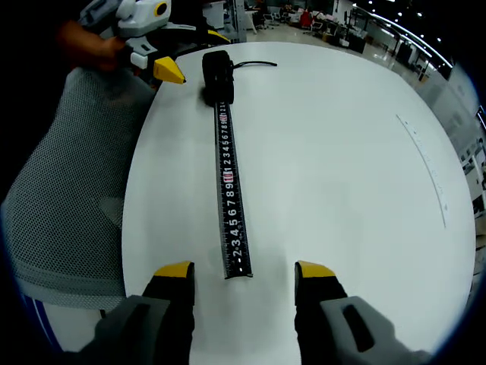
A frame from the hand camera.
The width across the numbered dark blade works out to 2.4 cm.
The depth of the numbered dark blade is 15.9 cm.
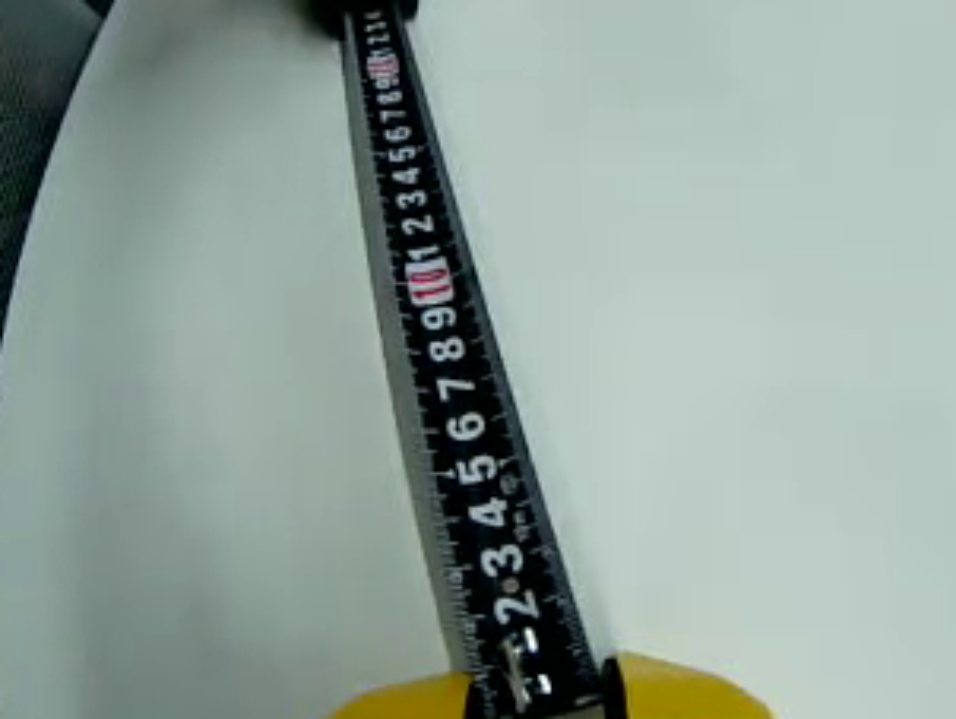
The depth of the numbered dark blade is 12.5 cm.
